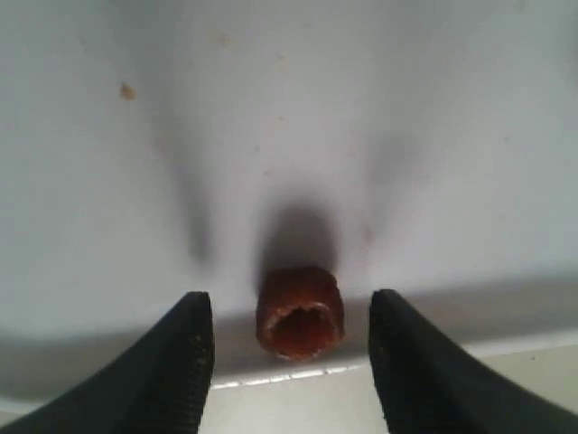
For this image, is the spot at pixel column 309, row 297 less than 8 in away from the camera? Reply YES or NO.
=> YES
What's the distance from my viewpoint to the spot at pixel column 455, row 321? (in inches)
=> about 5.5 in
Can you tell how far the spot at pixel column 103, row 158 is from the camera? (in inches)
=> about 4.6 in
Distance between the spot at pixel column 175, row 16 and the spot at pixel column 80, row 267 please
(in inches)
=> about 2.9 in
